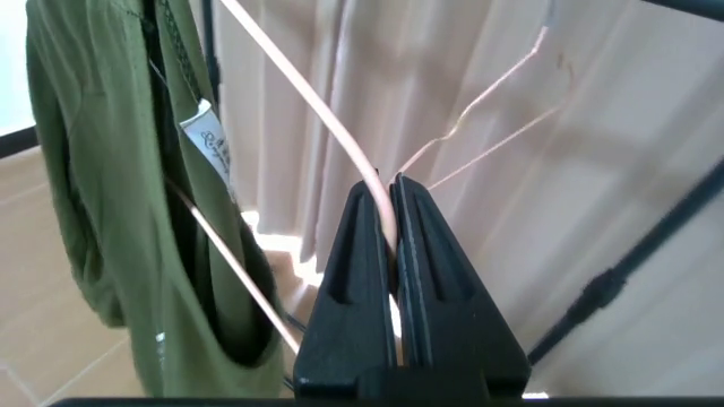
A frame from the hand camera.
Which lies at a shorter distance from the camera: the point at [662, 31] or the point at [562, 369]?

the point at [662, 31]

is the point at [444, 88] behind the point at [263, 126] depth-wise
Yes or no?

no

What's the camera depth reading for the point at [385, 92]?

78.7 cm

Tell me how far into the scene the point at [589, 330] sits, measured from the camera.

93.1 cm

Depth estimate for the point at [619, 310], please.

85.3 cm

